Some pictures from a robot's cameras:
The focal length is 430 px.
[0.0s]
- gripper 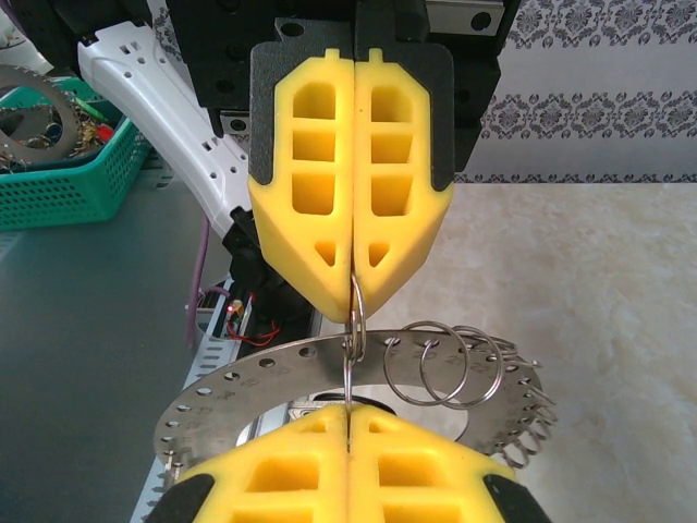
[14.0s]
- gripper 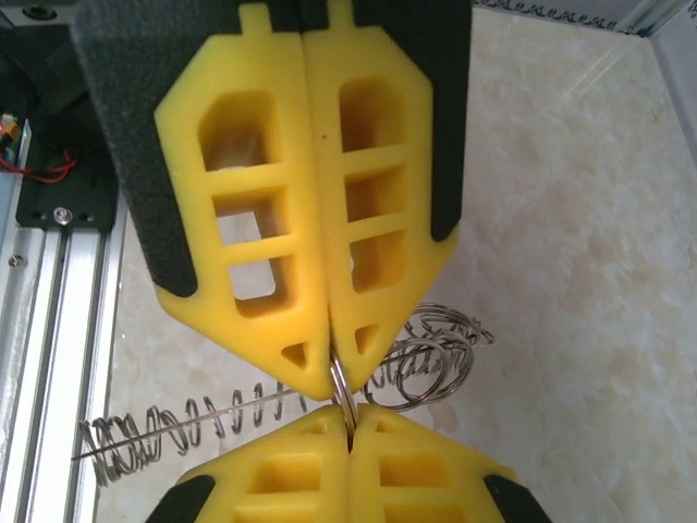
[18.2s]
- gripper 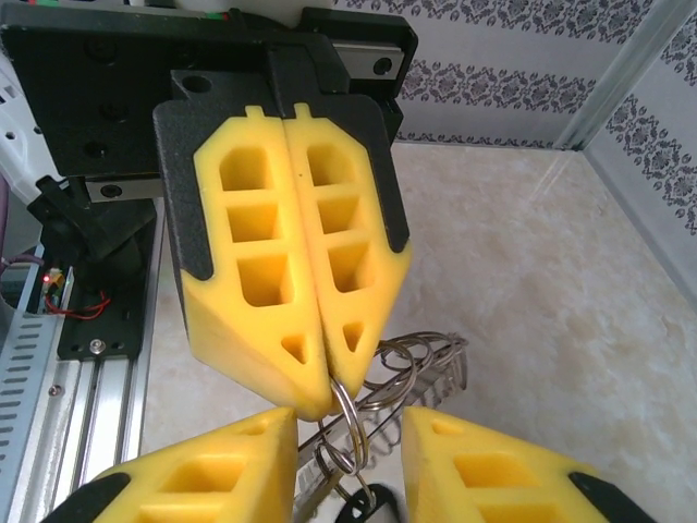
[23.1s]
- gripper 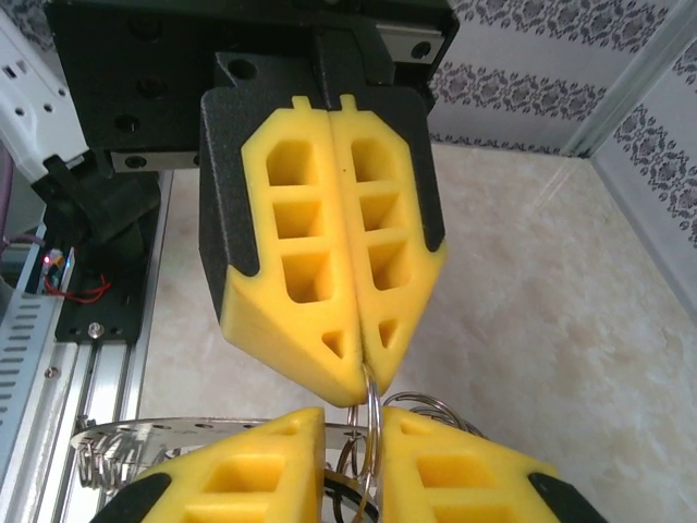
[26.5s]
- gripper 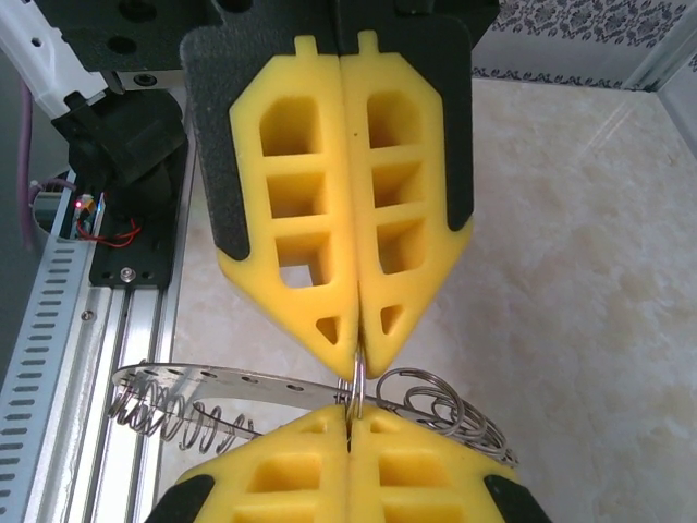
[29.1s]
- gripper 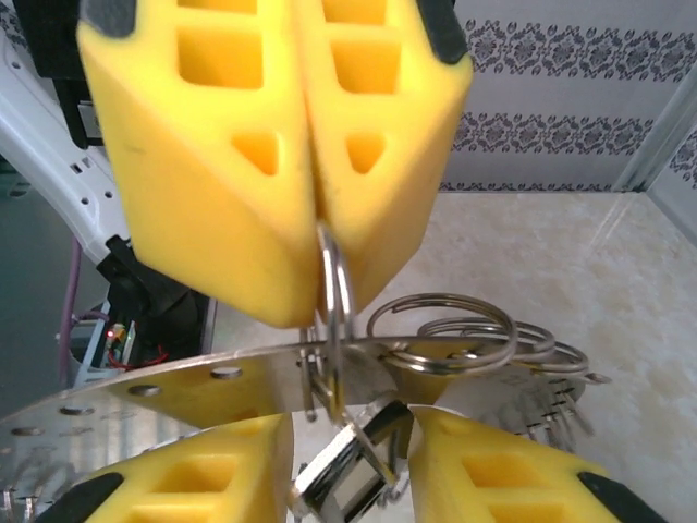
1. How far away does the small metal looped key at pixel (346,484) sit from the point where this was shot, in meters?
Roughly 0.087 metres.
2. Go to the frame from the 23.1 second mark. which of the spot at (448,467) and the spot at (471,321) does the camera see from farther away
That would be the spot at (471,321).
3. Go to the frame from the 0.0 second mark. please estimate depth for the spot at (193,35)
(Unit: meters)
About 0.123 metres from the camera.
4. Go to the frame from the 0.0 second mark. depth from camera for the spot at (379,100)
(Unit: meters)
0.111 metres or so.
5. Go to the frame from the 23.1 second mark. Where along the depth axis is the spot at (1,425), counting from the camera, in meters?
It's about 0.348 metres away.
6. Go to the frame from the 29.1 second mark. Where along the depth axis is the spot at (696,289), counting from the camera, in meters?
I'd say 0.589 metres.
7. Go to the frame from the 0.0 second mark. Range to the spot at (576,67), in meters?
Maybe 0.579 metres.
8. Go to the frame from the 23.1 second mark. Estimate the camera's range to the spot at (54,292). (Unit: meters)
Around 0.413 metres.
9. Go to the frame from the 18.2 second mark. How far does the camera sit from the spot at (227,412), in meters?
Close to 0.400 metres.
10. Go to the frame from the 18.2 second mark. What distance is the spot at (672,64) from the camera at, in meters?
It's about 0.665 metres away.
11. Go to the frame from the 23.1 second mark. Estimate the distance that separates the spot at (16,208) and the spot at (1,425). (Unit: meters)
Best guess: 0.242 metres.
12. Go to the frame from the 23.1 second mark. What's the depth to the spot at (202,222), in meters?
Looks like 0.104 metres.
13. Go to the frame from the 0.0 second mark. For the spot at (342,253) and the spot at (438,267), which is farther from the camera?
The spot at (438,267), it's more distant.
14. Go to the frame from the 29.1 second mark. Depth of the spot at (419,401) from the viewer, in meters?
Its depth is about 0.099 metres.
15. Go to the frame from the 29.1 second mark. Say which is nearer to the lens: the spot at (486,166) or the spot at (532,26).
The spot at (532,26) sits closer.
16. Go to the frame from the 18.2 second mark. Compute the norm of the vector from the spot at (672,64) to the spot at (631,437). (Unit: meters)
About 0.577 metres apart.
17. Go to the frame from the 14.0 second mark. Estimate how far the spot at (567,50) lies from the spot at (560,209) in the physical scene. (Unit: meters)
That's roughly 0.265 metres.
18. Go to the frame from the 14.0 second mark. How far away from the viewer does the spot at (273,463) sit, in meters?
0.071 metres, roughly.
